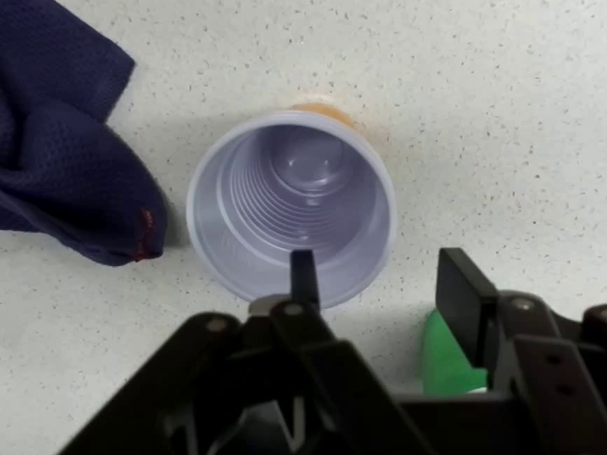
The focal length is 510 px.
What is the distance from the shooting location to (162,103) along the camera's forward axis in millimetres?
352

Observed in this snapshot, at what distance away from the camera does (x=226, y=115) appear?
1.149 ft

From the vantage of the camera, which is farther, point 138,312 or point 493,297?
point 138,312

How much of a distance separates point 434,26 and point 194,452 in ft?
0.947

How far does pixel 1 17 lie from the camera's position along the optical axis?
1.086ft

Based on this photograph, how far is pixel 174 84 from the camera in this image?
346mm

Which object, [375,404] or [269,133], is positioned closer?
[375,404]

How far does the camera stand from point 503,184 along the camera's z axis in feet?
1.133

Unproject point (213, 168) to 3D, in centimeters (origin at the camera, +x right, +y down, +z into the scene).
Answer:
(-4.2, -2.8, 24.1)

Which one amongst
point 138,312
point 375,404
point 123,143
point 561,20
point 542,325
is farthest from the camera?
point 138,312

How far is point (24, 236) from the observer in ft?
1.338

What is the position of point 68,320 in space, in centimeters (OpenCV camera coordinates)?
(-20.2, 8.1, 43.4)

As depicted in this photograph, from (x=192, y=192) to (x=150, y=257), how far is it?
150 mm

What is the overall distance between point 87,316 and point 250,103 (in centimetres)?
23.4

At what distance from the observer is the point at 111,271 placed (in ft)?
1.341

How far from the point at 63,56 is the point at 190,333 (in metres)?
0.295

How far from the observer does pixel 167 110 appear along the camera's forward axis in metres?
0.354

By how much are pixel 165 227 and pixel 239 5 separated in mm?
158

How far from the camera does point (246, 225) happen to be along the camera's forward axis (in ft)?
0.901

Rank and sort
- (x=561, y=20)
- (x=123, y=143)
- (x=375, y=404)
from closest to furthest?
(x=375, y=404)
(x=561, y=20)
(x=123, y=143)

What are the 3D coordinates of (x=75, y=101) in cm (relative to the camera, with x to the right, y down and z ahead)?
(-15.7, -8.7, 34.9)

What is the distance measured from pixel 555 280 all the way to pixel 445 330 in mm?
88

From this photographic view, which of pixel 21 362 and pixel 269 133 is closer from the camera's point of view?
pixel 269 133
